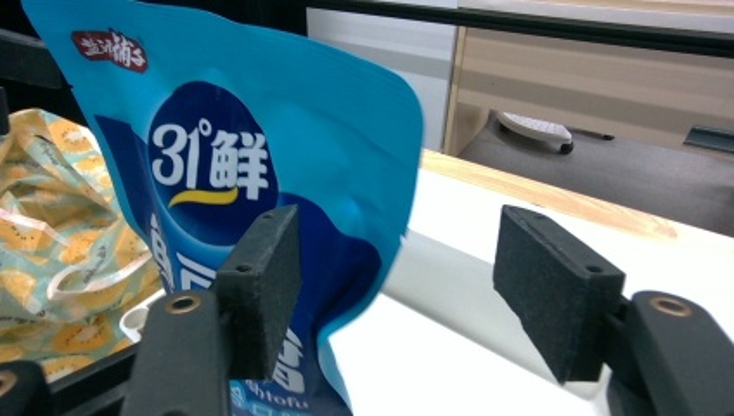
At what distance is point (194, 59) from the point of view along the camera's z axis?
13.9 cm

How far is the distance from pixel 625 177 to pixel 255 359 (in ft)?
6.523

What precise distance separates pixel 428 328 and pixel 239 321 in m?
0.276

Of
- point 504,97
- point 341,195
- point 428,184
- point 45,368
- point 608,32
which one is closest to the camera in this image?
point 341,195

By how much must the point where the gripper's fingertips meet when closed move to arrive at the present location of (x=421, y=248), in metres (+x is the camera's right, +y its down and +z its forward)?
(0.037, 0.027, 0.199)

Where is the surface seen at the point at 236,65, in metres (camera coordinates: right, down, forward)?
(-0.044, -0.048, 0.127)

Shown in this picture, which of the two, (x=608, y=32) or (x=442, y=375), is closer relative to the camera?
(x=442, y=375)

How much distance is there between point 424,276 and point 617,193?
1.613 metres

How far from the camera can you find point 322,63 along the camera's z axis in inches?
4.36

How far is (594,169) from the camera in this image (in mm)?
1727

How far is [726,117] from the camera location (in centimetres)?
111.3

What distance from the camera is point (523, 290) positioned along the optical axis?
9.1 cm

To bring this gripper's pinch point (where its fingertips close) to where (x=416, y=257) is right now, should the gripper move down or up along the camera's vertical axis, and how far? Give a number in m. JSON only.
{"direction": "down", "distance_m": 0.035}

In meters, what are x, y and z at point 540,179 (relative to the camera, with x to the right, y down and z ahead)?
(0.771, -0.125, 1.653)

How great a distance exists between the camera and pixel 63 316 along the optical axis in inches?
9.58

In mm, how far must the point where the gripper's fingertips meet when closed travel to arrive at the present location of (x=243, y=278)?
53

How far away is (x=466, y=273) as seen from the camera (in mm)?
295

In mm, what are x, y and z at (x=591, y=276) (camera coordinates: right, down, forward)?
(41, 13, 68)

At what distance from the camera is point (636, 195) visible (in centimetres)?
155.9

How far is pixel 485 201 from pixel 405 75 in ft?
4.041

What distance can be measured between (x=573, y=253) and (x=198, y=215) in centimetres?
15.7

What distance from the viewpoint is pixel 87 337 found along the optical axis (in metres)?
0.307

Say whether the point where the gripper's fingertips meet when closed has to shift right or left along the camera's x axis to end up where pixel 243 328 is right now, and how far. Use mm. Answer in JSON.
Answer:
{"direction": "left", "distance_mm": 33}

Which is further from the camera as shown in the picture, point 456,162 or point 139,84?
point 456,162

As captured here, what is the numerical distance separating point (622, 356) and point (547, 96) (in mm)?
1494

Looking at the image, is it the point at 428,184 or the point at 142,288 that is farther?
the point at 428,184

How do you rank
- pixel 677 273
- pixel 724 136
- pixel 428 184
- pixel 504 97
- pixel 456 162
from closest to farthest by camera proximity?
pixel 677 273, pixel 428 184, pixel 456 162, pixel 724 136, pixel 504 97
